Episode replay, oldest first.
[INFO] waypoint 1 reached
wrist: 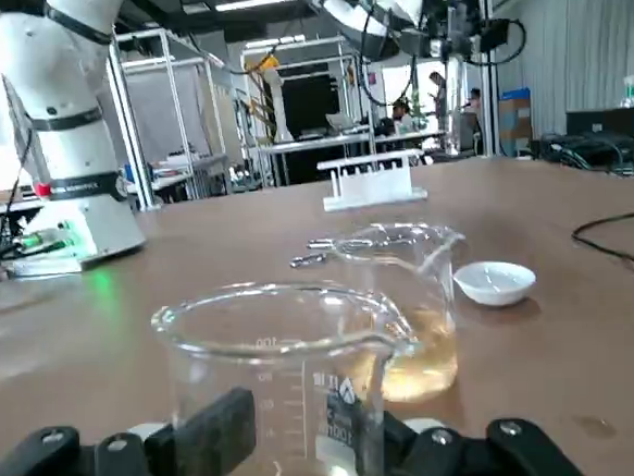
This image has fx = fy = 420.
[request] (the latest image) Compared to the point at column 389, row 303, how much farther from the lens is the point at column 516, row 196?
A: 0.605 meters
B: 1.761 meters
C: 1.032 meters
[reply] A
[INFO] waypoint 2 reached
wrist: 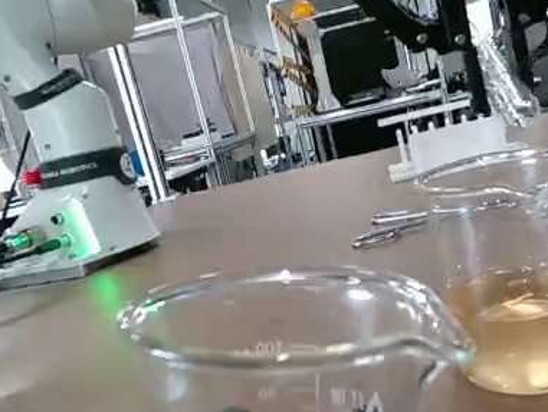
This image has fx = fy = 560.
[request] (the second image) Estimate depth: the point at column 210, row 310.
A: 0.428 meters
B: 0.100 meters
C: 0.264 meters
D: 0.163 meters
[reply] D
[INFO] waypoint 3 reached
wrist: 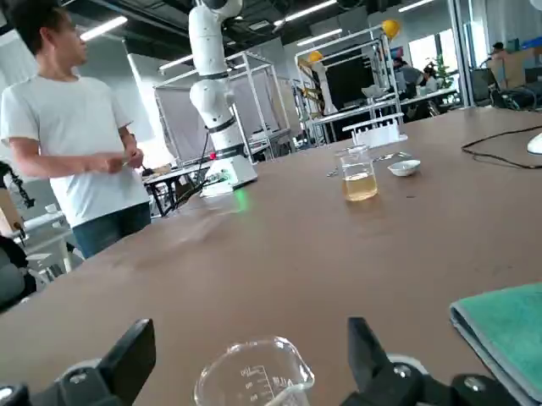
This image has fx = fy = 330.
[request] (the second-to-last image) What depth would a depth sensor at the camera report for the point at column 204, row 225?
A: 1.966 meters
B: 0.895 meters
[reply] B
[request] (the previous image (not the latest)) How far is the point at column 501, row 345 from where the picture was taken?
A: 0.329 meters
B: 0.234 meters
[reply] B
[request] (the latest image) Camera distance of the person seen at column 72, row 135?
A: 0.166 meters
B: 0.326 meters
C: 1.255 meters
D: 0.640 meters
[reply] C
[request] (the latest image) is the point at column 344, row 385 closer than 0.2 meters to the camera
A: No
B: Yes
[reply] A
